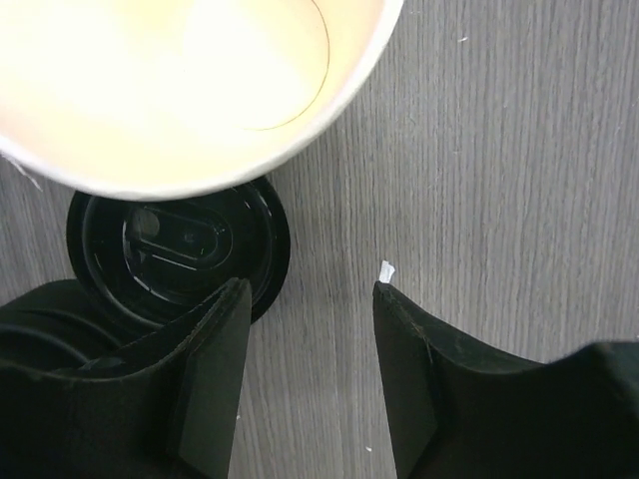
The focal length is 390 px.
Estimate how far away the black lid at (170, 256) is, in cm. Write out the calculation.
Actual size ≈ 8.9 cm
Edge pixels: (72, 264), (289, 247)
Size in the image = √((289 − 72)² + (264 − 247)²) = 218 px
Distance from the camera = focal length × actual size / size in the image = 390 × 8.9 / 218 = 15.9 cm
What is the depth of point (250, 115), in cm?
16.9
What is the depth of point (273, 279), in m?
0.168
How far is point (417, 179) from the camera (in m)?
0.174
